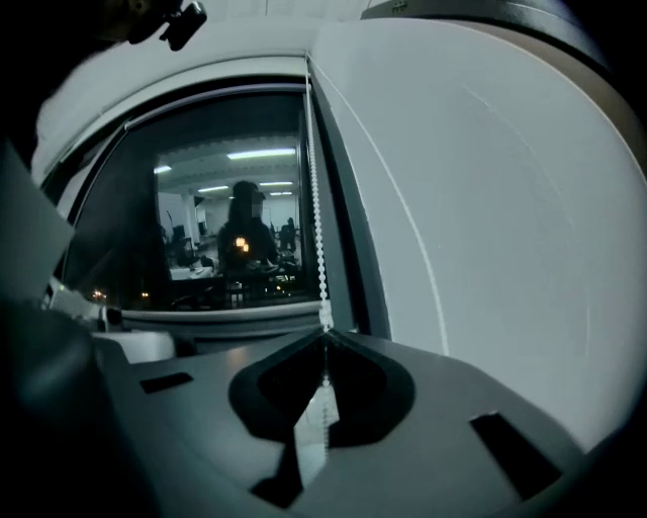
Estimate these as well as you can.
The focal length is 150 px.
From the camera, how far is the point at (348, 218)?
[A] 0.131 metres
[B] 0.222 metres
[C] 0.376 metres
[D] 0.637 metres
B
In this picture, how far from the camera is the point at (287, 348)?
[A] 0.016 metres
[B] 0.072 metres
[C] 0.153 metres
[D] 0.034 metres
B
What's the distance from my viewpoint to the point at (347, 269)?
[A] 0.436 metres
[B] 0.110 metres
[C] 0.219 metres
C
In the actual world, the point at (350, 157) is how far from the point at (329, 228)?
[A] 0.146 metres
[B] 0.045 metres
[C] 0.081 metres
A
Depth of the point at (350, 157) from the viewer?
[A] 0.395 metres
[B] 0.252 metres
B
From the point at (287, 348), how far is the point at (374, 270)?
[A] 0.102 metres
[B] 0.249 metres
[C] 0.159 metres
C
